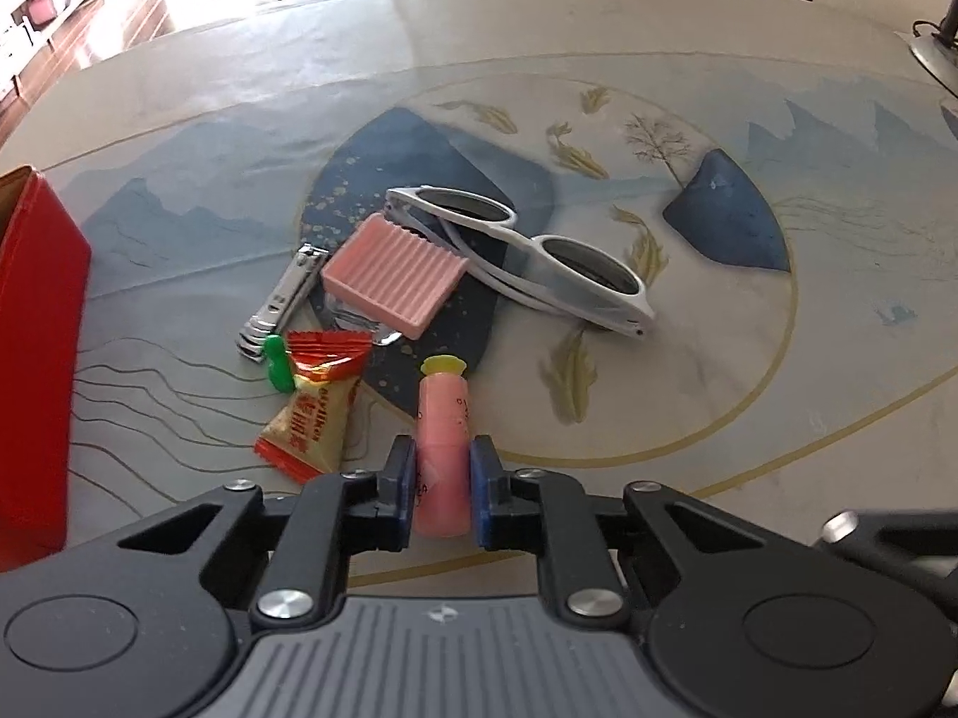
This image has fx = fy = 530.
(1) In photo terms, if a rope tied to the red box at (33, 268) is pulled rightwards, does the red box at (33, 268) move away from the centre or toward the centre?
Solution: toward the centre
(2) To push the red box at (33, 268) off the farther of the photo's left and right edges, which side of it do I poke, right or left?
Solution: left
